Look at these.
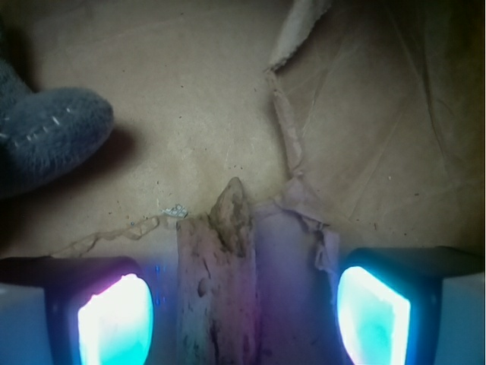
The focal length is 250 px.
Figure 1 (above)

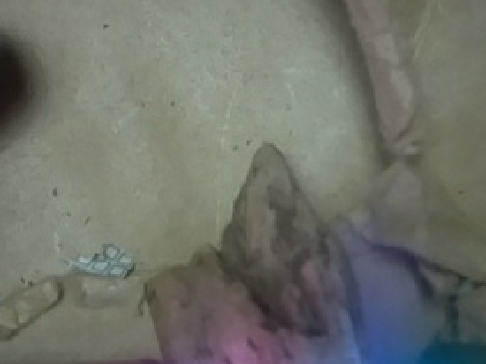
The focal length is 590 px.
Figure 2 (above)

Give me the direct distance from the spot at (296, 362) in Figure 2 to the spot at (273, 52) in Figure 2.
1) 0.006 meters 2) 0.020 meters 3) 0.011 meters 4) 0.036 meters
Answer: 4
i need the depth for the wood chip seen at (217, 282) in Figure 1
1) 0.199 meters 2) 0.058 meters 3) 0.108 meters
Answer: 2
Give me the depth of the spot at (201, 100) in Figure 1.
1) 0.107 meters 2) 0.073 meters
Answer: 2
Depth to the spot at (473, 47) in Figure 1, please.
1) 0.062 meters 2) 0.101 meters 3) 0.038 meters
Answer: 1
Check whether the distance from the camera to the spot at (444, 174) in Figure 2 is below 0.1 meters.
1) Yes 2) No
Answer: 1
